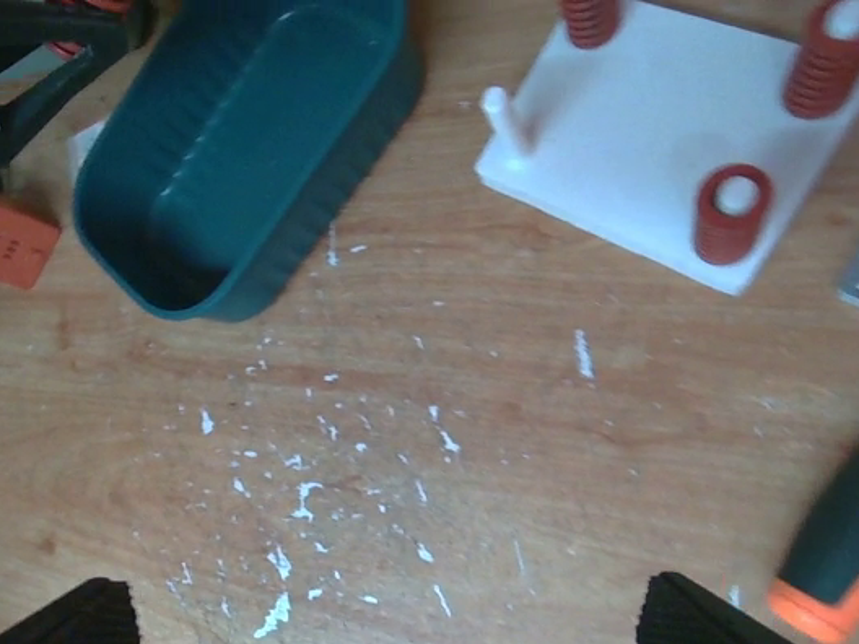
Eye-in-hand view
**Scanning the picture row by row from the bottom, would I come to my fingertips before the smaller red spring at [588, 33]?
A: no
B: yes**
B

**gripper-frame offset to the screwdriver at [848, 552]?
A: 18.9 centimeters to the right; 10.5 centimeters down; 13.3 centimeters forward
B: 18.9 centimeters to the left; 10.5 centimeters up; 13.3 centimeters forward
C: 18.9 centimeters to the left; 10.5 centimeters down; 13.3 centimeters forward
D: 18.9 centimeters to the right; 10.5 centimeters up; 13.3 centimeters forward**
A

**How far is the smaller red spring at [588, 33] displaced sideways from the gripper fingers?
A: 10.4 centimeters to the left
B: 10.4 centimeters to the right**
B

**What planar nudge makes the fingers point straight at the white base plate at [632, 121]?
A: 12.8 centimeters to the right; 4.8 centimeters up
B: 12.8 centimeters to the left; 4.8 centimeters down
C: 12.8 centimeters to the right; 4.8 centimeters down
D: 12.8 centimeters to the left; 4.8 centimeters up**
A

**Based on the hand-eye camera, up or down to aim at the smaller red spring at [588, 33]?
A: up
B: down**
A

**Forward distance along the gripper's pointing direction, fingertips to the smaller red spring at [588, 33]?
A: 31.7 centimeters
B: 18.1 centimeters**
A

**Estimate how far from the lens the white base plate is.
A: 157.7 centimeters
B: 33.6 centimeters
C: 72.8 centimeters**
B

